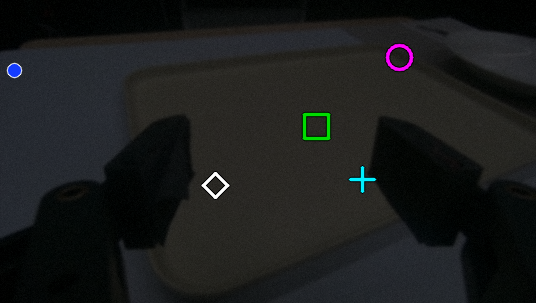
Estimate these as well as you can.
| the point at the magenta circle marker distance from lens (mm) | 437 |
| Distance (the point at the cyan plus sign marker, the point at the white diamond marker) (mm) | 129 |
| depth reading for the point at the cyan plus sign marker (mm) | 244 |
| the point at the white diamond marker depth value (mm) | 228 |
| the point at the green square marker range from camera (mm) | 294 |
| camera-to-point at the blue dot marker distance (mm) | 316 |
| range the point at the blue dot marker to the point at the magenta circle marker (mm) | 525 |
